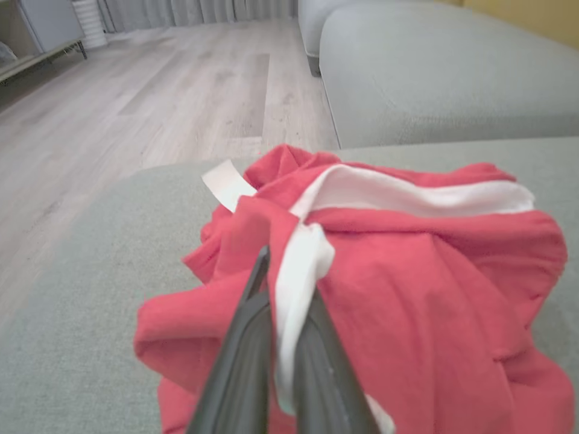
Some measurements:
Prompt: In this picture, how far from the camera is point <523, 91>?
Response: 514 millimetres

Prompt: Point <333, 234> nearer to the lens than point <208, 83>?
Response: yes

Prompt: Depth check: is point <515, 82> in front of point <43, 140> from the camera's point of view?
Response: yes

